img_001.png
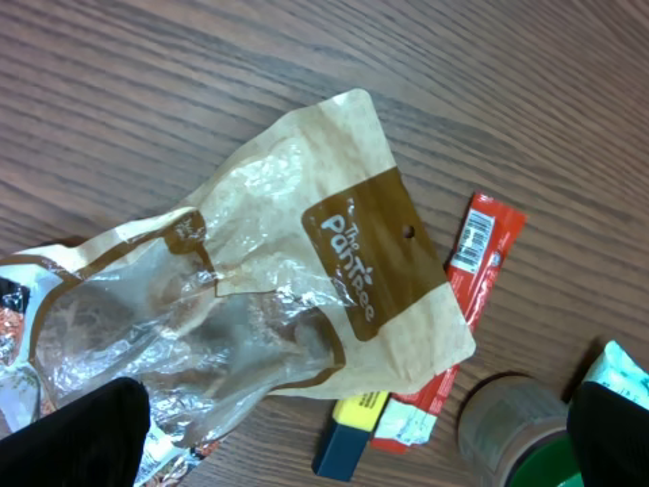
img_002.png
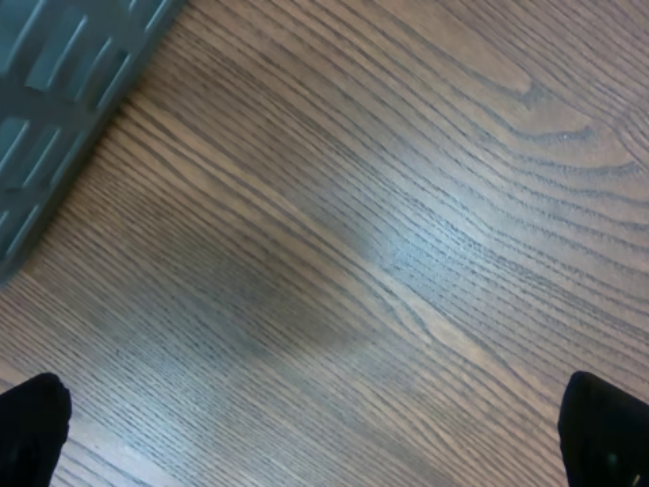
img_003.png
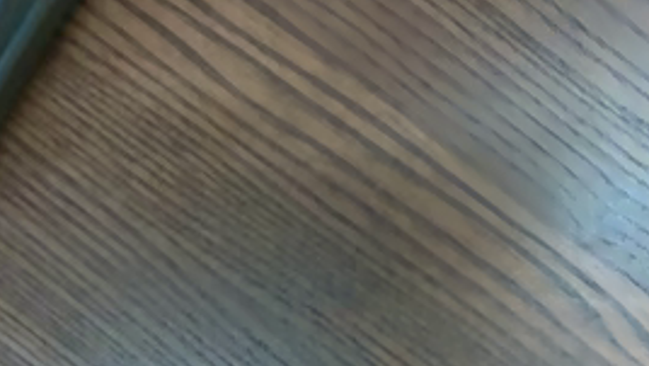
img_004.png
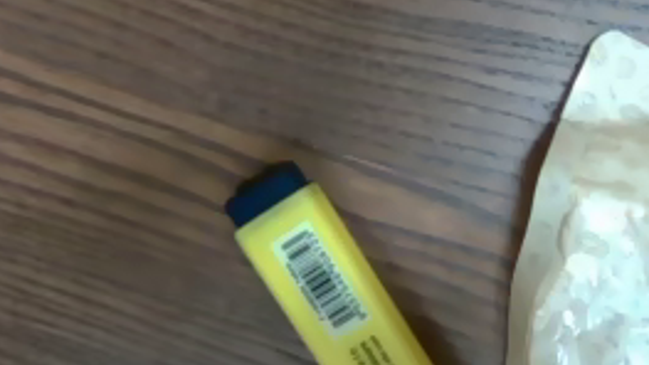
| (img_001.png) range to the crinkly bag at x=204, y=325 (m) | 0.209 |
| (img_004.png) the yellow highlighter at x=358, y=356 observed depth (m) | 0.203 |
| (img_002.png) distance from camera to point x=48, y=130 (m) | 0.145 |
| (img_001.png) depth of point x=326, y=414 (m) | 0.254 |
